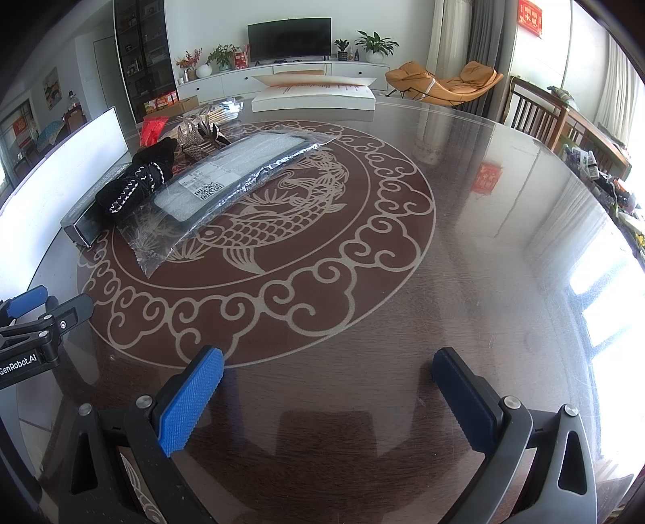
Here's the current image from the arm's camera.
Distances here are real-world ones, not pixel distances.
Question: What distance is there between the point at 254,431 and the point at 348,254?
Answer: Roughly 11 cm

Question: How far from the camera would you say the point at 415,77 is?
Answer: Roughly 128 cm

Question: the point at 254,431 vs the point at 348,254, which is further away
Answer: The point at 348,254

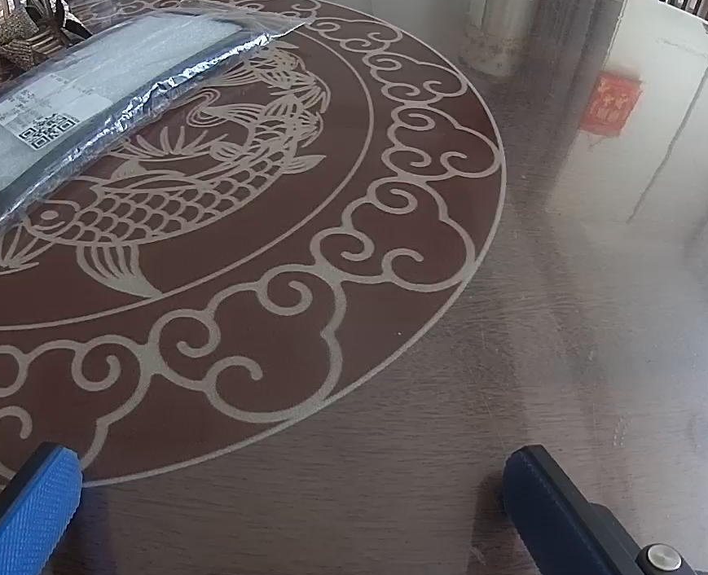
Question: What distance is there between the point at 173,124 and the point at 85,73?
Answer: Roughly 6 cm

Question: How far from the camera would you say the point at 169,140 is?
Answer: Roughly 18 cm

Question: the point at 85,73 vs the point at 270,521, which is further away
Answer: The point at 85,73

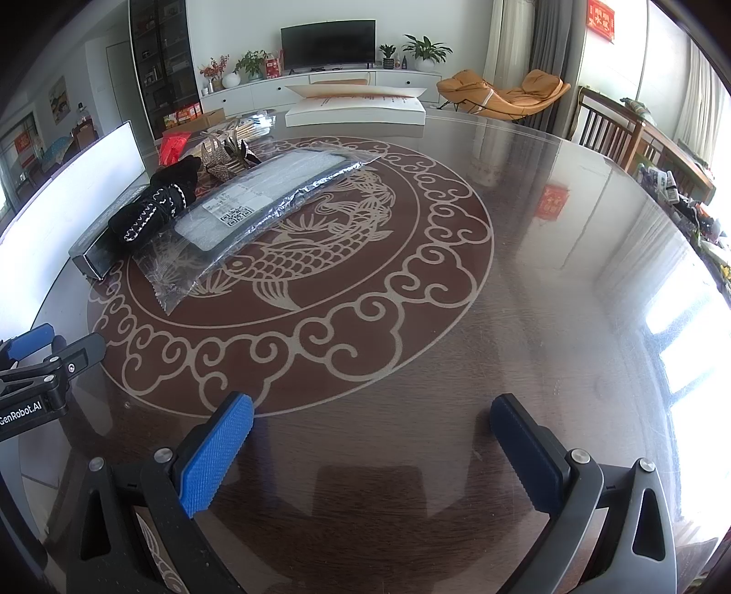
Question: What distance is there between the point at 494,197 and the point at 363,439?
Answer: Roughly 22 cm

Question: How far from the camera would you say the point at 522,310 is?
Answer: Roughly 14 cm

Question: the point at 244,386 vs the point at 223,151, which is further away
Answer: The point at 223,151

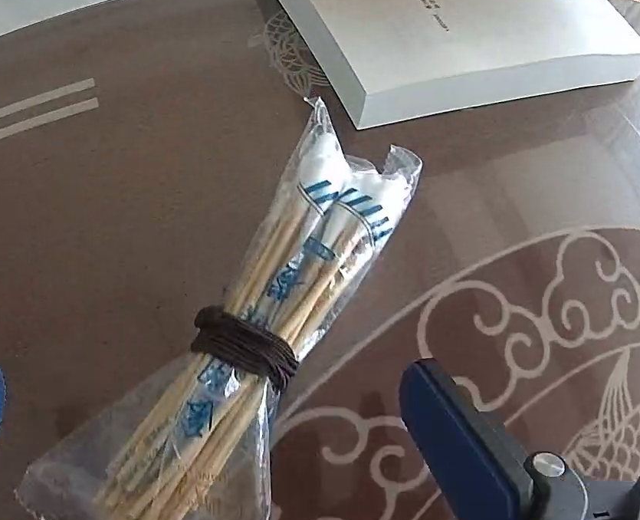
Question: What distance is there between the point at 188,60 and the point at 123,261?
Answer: Roughly 10 cm

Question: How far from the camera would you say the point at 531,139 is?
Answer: Roughly 20 cm

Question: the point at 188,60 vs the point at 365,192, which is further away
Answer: The point at 188,60

